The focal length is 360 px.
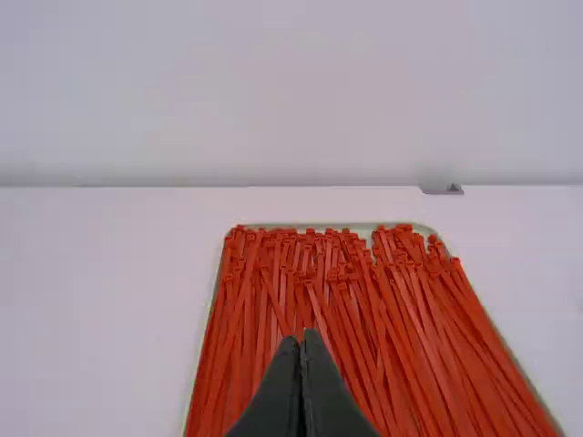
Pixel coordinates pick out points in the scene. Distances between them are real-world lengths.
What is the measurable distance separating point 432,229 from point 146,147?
1.421 ft

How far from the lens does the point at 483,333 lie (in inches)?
12.28

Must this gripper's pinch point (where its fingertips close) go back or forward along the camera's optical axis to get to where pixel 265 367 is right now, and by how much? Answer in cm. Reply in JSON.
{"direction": "forward", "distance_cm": 18.9}

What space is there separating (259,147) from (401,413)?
1.363ft

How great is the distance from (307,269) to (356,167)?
0.26 metres

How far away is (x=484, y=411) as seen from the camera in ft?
0.85

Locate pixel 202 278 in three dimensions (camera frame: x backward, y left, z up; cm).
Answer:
(-38.0, 10.3, -6.0)

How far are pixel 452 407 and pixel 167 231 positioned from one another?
14.27 inches

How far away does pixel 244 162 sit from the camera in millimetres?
565

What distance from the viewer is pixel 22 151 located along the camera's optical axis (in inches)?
21.10

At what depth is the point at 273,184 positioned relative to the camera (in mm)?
587

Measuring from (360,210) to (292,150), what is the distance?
0.475 feet

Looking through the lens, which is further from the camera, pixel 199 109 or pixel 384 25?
pixel 199 109

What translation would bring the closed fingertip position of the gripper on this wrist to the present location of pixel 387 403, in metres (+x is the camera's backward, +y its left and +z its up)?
(-0.166, -0.065, -0.100)

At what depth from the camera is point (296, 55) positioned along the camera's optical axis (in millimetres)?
487

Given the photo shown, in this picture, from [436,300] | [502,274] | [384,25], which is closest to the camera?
[436,300]

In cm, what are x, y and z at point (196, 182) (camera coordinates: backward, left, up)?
(-57.9, 16.8, 6.4)

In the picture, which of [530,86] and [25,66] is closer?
[25,66]

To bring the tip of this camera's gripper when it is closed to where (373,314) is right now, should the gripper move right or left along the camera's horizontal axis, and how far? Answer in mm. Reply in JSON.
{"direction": "right", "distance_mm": 68}

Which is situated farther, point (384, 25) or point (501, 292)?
point (384, 25)

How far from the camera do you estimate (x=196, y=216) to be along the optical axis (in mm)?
486

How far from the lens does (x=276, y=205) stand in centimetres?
51.6

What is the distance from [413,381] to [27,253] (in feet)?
1.42

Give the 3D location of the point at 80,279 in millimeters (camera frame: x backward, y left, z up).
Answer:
(-373, 232, -61)

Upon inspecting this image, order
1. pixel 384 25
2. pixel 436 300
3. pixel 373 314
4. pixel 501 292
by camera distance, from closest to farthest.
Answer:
pixel 373 314, pixel 436 300, pixel 501 292, pixel 384 25

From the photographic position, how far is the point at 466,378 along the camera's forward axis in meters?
0.28

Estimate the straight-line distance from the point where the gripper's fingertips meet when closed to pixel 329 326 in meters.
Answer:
0.23
